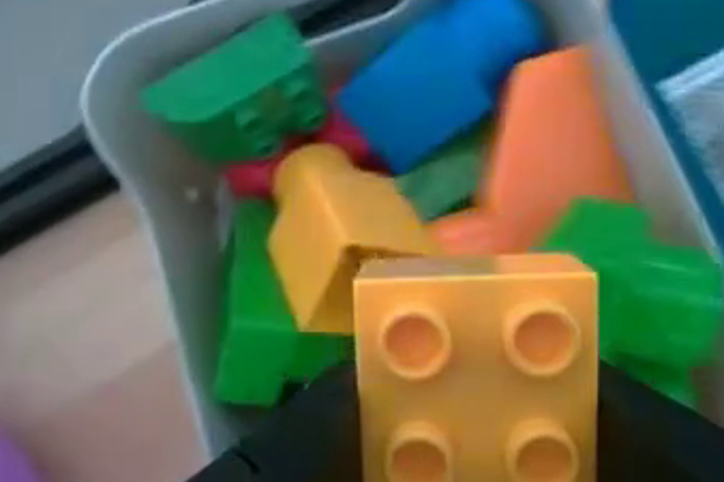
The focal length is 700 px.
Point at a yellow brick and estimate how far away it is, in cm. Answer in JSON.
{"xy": [348, 221], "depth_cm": 17.8}
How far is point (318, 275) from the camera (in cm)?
18.2
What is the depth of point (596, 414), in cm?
9.2
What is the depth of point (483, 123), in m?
0.21
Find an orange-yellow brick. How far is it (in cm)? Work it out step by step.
Location: (476, 326)
Edge pixels: (363, 446), (594, 446)
Size in pixels = 594 - 363 = 231 px
Actual size: about 3.0 cm
Depth = focal length * actual size / size in pixels = 700 * 3.0 / 231 = 9.1 cm
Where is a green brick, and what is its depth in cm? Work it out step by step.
Location: (234, 101)
Edge pixels: (179, 137), (311, 62)
Size in pixels = sqrt((311 - 179)^2 + (137 - 62)^2) = 152 px
Actual size: about 4.4 cm
Depth = focal length * actual size / size in pixels = 700 * 4.4 / 152 = 20.3 cm
